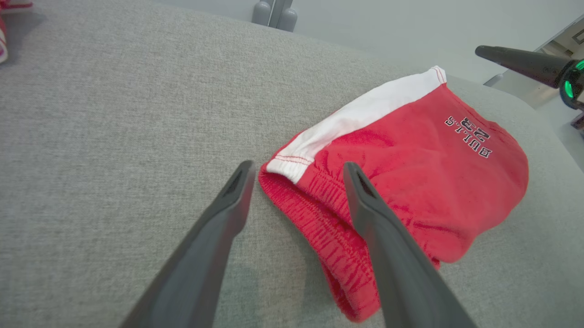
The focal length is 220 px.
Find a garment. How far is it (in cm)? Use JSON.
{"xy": [440, 160], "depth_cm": 21.6}
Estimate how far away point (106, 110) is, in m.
0.139
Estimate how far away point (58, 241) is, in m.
0.103
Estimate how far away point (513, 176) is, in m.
0.253
